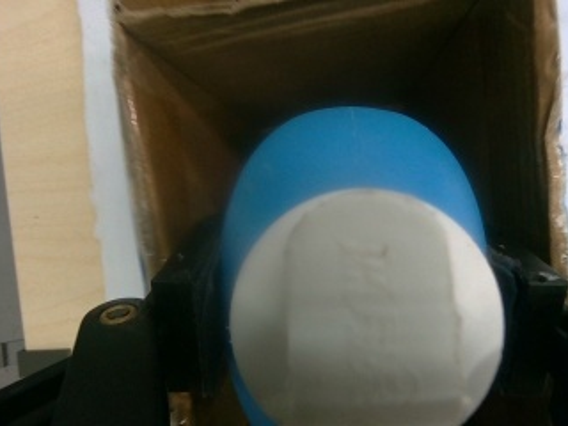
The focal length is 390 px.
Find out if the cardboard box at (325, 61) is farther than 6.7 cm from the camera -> Yes
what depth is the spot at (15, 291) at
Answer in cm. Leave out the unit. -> 105.8
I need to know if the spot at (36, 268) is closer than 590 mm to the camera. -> Yes
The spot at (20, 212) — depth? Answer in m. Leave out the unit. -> 0.310
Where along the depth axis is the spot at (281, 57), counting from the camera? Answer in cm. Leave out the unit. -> 12.2
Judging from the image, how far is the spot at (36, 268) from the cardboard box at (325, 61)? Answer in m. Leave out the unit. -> 0.289
